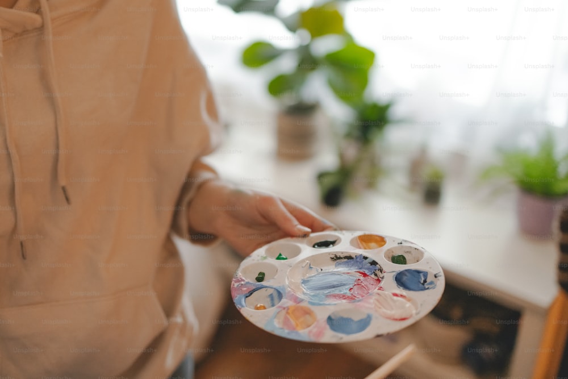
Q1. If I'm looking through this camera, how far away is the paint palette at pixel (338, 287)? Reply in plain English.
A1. 24.3 in or so.

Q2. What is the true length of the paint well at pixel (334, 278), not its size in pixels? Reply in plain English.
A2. It comes to about 3.1 in.

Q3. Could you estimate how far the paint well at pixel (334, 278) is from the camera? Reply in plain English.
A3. I'd estimate 24.5 in.

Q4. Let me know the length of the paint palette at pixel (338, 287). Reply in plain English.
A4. Looks like 6.7 in.

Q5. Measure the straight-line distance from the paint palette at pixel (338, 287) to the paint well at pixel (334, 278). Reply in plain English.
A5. Roughly 0.4 in in a straight line.

